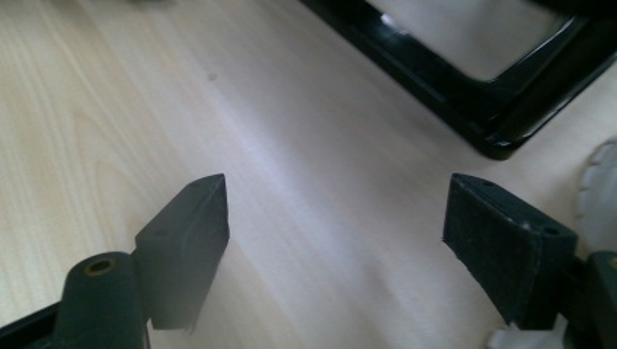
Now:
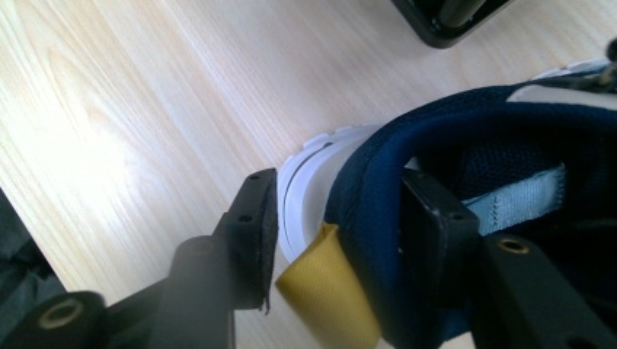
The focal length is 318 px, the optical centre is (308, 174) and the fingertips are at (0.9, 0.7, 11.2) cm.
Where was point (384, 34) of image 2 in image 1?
[445, 149]
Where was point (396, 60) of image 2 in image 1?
[461, 171]
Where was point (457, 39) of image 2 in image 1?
[514, 152]
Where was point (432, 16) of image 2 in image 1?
[493, 131]
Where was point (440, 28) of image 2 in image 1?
[501, 141]
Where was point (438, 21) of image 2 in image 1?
[499, 135]
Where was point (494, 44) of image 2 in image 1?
[544, 156]
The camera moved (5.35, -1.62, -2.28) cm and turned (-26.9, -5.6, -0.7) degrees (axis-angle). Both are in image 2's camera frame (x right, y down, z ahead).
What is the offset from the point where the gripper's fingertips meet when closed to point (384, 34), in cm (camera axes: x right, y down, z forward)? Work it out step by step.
Same point in image 1: (445, 149)
Lens distortion: small
With the camera's turn undone = (445, 149) rotated by (26.9, 5.6, 0.7) degrees = (513, -24)
Disparity in x = 513 - 384 = 129 px
Pixels from centre = 513 - 308 = 205 px
Depth = (focal length * move right - pixels from centre * move ahead) / disparity = (318 * 5.35 - 205 * (-2.28)) / 129 = (1701.3 - (-467.4)) / 129 = 2168.7 / 129 = 16.8 cm
Right of the camera = (x - centre x) * depth / focal length = (384 - 308) * 16.8 / 318 = 4.0 cm
Down from the camera = (y - centre y) * depth / focal length = (34 - 174) * 16.8 / 318 = -7.4 cm
From the fingertips = (right, down, depth) - fingertips = (4.0, -7.4, 16.8) - (0.9, 0.7, 11.2) = (3.1, -8.1, 5.6) cm
Would closing now pinch that exact spot? no
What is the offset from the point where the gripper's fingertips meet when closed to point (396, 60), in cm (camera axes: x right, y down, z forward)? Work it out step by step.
Same point in image 1: (461, 171)
Lens distortion: small
With the camera's turn undone = (461, 171) rotated by (26.9, 5.6, 0.7) degrees = (526, 6)
Disparity in x = 526 - 396 = 130 px
Pixels from centre = 526 - 308 = 218 px
Depth = (focal length * move right - pixels from centre * move ahead) / disparity = (318 * 5.35 - 218 * (-2.28)) / 130 = (1701.3 - (-497.04)) / 130 = 2198.34 / 130 = 16.9 cm
Right of the camera = (x - centre x) * depth / focal length = (396 - 308) * 16.9 / 318 = 4.7 cm
Down from the camera = (y - centre y) * depth / focal length = (60 - 174) * 16.9 / 318 = -6.1 cm
From the fingertips = (right, down, depth) - fingertips = (4.7, -6.1, 16.9) - (0.9, 0.7, 11.2) = (3.8, -6.8, 5.7) cm
Would closing now pinch that exact spot? no
